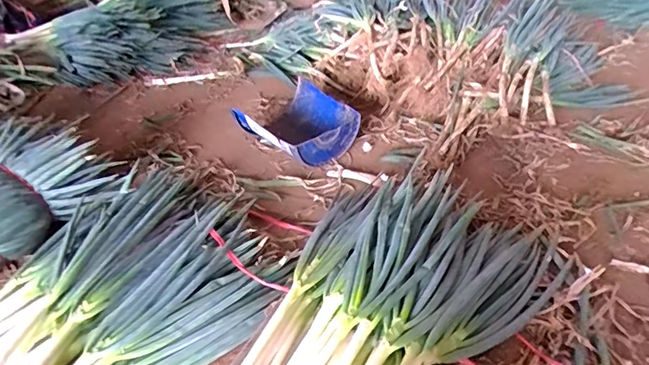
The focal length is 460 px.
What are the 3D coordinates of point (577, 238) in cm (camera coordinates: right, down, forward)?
(64.6, 14.2, 117.3)

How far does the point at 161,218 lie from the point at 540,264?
992mm

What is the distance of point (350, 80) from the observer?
2.060 m

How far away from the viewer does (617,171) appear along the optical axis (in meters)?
1.413

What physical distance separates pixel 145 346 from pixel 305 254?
39.3cm

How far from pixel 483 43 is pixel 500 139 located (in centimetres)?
57.0

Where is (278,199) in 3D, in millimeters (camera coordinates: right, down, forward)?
(-147, 56, 1471)

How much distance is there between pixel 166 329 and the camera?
1.004 metres

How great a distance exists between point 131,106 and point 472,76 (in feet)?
5.423

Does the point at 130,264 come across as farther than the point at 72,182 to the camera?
No

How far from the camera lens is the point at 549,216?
124.2cm

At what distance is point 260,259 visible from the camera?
120.8 centimetres

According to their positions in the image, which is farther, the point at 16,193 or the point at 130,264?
the point at 16,193

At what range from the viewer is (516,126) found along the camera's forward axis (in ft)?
5.335

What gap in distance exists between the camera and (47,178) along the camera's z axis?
1.370 meters

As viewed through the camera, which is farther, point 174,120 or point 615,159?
point 174,120

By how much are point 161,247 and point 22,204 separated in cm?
47.8

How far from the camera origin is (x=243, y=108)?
1948mm

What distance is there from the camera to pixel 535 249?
1140 mm

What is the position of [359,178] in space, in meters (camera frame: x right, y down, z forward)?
(0.116, -0.012, 1.502)

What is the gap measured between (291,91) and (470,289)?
4.525ft

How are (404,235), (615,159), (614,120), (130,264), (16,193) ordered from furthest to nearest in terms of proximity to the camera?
(614,120), (615,159), (16,193), (130,264), (404,235)

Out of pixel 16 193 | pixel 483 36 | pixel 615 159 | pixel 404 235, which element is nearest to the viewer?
pixel 404 235
